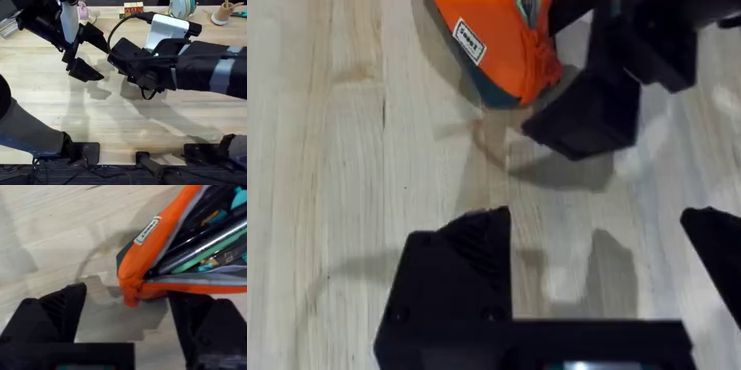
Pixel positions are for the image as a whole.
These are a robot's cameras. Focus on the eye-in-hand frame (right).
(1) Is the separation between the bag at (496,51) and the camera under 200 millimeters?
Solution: No
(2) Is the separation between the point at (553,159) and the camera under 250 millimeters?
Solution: No
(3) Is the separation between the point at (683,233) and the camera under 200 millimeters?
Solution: No
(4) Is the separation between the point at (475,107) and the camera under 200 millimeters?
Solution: No
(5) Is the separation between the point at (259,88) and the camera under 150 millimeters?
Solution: No
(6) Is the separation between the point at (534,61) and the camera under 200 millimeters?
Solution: No
